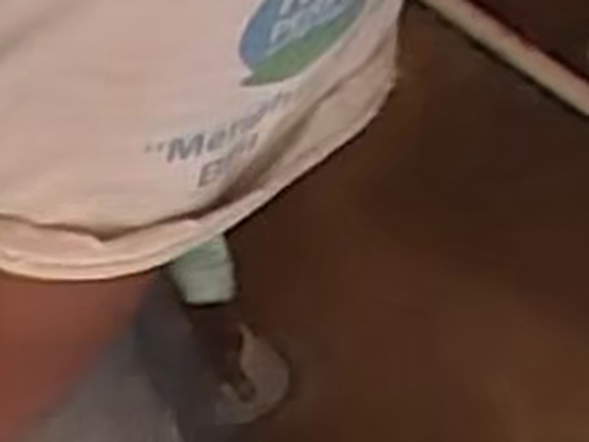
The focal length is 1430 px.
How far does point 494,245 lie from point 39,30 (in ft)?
3.71

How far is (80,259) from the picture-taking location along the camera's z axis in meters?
0.34

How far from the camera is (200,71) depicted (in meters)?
0.32

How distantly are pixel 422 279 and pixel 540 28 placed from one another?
12.53 inches

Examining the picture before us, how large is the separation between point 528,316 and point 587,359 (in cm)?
7.0

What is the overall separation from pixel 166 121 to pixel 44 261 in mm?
47

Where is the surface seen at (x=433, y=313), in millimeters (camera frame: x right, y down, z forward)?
(135, 90, 1383)

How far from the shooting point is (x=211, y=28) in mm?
311

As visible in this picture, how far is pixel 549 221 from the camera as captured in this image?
1.41 meters

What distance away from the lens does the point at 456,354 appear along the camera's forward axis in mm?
1361

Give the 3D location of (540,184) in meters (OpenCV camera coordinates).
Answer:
(0.247, -0.036, 1.432)

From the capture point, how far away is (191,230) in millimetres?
349

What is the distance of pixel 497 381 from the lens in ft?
4.40

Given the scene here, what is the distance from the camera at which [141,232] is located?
0.34 metres

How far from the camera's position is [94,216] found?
0.34m

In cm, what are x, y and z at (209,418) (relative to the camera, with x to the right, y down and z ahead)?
(-4.0, 9.2, 66.6)
